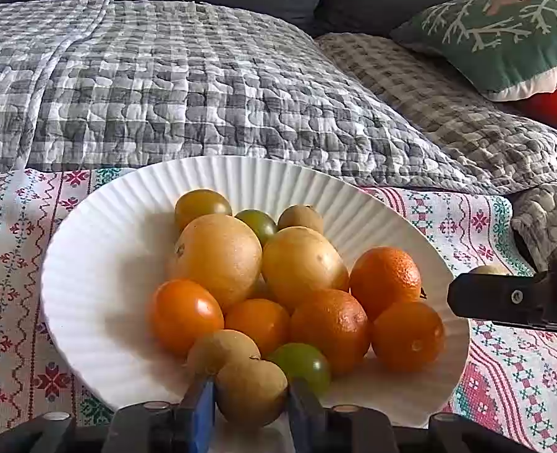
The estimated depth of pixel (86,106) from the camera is 32.6 cm.
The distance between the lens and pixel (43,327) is 20.0 cm.
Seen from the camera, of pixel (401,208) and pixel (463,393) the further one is pixel (401,208).
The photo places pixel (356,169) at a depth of 35.9 cm.
